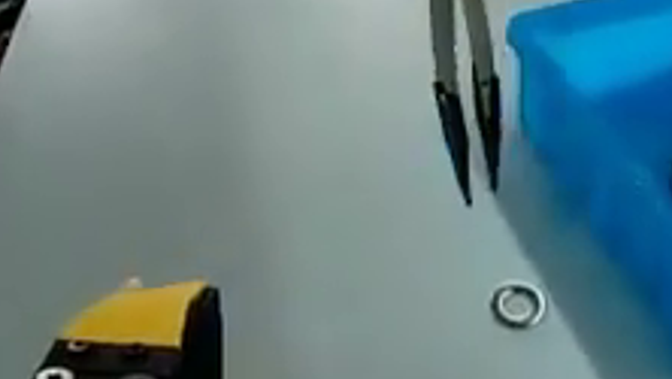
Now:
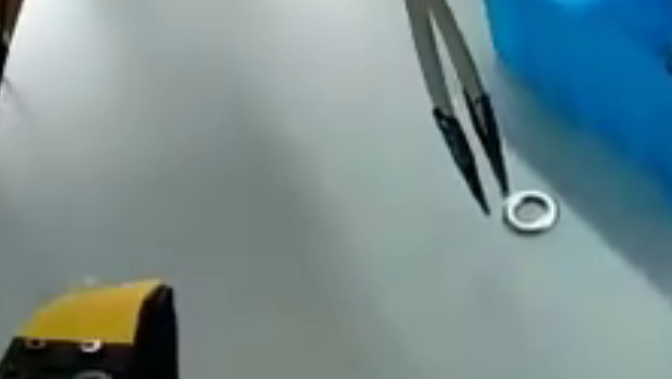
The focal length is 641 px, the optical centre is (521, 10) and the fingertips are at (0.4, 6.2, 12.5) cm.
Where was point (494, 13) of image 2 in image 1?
[525, 84]
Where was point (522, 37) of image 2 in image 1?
[547, 116]
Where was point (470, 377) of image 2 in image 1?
out of view
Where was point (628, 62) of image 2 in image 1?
[646, 167]
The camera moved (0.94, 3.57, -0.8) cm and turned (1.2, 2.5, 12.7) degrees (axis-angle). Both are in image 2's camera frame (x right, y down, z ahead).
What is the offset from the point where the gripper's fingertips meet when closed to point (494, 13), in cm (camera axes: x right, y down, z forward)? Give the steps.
In image 1: (525, 84)
Lens distortion: small
Without the rotation = (525, 84) rotated by (-1.2, -2.5, -12.7) degrees = (515, 98)
Disparity in y = 98 - 13 = 85 px
Pixels from centre = 98 - 10 = 88 px
Depth = (focal length * move down - pixels from centre * move ahead) / disparity = (641 * 3.57 - 88 * (-0.8)) / 85 = (2288.37 - (-70.4)) / 85 = 2358.77 / 85 = 27.8 cm
Right of the camera = (x - centre x) * depth / focal length = (494 - 521) * 27.8 / 641 = -1.2 cm
Down from the camera = (y - centre y) * depth / focal length = (13 - 10) * 27.8 / 641 = 0.1 cm
Offset = (right, down, depth) - fingertips = (-1.2, 0.1, 27.8) - (0.4, 6.2, 12.5) = (-1.6, -6.1, 15.3) cm
Would closing now pinch that exact spot? no
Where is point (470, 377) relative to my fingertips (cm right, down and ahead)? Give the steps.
In image 1: out of view, so can't triangulate
Depth by eye: about 16.0 cm
Right of the camera: about -1.4 cm
Down from the camera: about 10.4 cm
Offset = (right, down, depth) - fingertips = (-1.4, 10.4, 16.0) - (0.4, 6.2, 12.5) = (-1.8, 4.2, 3.5) cm
Would closing now pinch that exact spot? no
